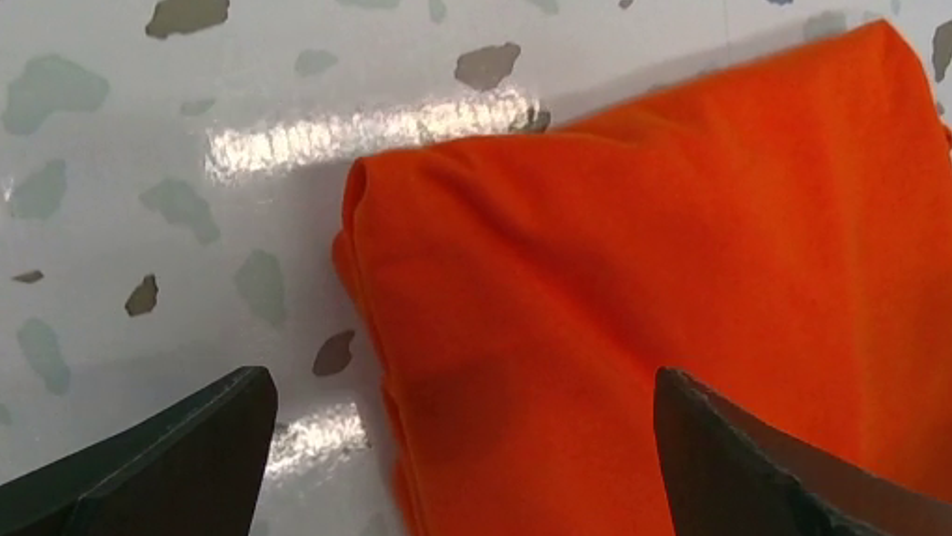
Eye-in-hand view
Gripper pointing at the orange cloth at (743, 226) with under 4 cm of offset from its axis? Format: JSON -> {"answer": false}
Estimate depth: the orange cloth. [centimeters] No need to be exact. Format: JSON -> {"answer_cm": 21}
